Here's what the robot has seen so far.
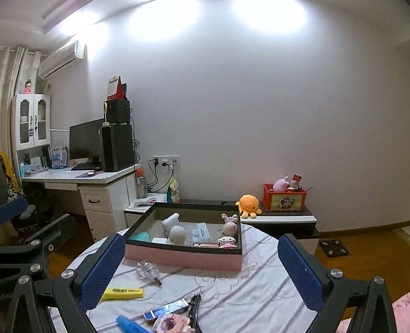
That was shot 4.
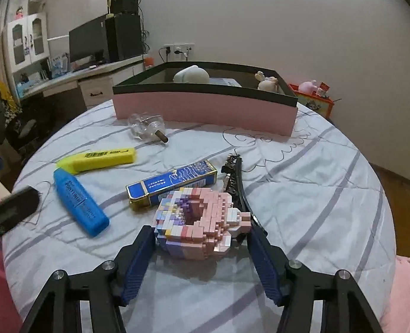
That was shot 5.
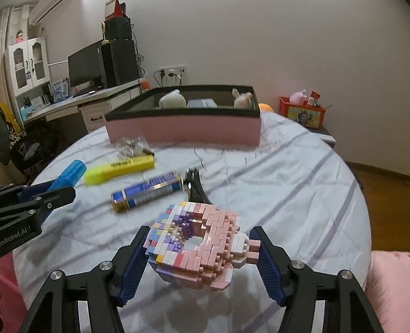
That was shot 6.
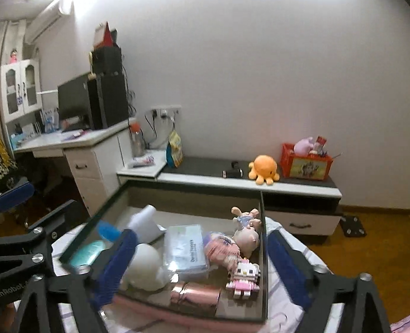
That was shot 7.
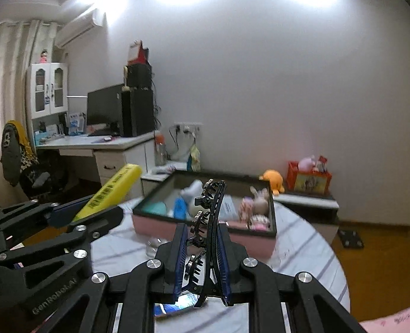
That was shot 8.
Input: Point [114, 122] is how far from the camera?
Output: 1.46 m
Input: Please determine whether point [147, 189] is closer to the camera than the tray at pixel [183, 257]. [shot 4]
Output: no
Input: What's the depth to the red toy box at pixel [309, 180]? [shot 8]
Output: 1.14 m
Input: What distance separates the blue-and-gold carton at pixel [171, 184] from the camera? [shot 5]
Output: 0.14 m
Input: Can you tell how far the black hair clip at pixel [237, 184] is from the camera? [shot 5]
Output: 0.15 m
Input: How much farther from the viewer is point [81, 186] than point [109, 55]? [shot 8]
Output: 0.59 m
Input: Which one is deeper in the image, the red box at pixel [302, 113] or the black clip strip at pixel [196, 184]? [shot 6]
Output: the red box
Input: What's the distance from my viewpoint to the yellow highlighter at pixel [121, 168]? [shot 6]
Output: 0.22 m
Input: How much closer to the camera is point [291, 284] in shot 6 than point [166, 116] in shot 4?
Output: 1.44 m
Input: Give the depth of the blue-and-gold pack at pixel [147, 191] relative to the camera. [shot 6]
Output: 0.18 m
